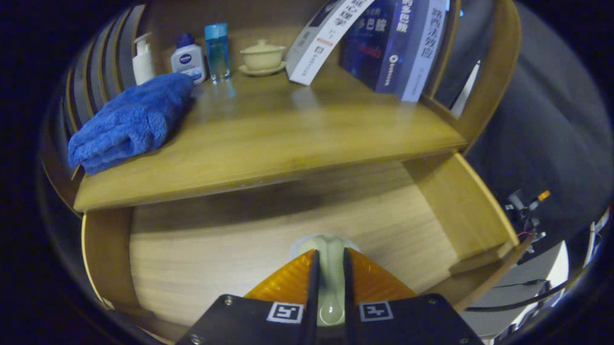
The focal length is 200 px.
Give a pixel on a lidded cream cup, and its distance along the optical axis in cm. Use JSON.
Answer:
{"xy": [262, 56], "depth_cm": 26.9}

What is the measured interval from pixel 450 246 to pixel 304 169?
10.21 inches

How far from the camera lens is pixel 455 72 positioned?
53.9cm

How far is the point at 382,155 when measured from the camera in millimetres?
174

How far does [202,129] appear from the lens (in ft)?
0.65

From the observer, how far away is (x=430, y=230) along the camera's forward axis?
0.789 feet

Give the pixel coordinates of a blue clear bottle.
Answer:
[217, 51]

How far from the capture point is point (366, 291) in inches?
3.12

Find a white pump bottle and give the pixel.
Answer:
(142, 59)

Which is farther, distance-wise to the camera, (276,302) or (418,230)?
(418,230)

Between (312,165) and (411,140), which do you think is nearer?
(312,165)

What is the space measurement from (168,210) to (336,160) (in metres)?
0.28

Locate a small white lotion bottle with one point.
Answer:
(188, 58)

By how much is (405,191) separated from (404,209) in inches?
1.55

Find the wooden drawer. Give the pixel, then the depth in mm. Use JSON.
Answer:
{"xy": [208, 254], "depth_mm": 216}

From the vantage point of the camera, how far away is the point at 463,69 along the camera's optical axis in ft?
1.75

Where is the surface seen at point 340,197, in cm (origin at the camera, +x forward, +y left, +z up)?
(28.1, -4.8, -4.2)

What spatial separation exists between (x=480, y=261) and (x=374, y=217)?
17.1cm

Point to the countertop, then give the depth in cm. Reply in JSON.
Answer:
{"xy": [281, 134], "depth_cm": 19.1}

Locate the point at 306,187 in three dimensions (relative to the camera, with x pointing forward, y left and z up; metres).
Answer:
(0.294, 0.001, -0.026)

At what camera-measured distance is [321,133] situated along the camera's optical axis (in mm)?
193

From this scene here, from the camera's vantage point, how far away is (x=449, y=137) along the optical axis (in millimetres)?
202
